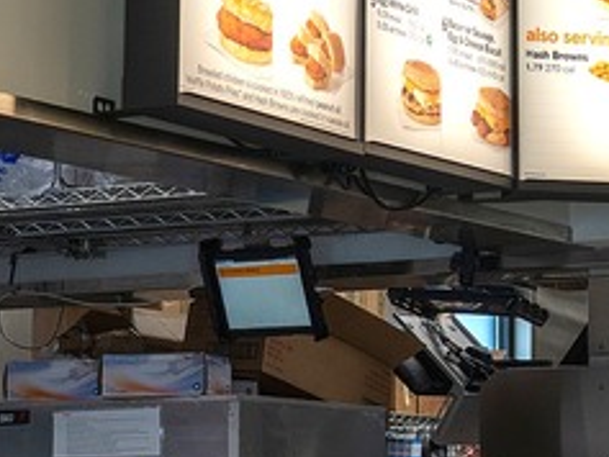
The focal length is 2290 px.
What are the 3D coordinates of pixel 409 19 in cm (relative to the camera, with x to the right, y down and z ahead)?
(25, -49, 537)

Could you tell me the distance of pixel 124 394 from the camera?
242 inches

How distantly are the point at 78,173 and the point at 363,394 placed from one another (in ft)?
6.73

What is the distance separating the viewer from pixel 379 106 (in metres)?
5.25

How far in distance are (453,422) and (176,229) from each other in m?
1.21

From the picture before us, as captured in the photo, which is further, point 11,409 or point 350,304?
point 350,304

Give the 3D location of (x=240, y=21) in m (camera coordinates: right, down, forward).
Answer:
(-0.13, -0.43, 4.82)

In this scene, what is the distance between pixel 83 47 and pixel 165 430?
1511mm

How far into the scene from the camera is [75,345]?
702 cm

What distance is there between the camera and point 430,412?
33.3 feet

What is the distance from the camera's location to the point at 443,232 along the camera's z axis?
610cm

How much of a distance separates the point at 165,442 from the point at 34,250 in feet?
4.25

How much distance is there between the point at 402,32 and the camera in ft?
17.5

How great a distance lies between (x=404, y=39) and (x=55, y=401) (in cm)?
151

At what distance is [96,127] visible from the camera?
472cm

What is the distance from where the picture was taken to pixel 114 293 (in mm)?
7119

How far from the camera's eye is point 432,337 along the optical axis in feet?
24.4

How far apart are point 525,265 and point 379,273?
432 mm

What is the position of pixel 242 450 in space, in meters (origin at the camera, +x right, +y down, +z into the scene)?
(-0.16, 0.56, 5.80)
